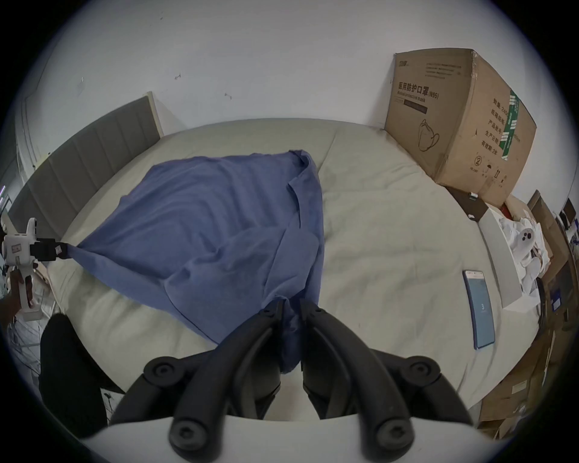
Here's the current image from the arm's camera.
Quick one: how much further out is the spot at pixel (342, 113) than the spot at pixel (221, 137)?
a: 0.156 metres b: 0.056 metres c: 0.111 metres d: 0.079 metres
c
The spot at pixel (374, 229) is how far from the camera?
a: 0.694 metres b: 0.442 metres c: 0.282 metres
c
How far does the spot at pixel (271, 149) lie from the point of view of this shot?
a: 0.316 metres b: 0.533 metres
b
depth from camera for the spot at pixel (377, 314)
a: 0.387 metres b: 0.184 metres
b
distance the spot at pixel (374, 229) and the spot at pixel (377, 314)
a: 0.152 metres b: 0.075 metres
a
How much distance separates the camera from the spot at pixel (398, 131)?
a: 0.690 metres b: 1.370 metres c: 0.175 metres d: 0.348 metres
a
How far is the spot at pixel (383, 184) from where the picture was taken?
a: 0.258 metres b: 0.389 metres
b
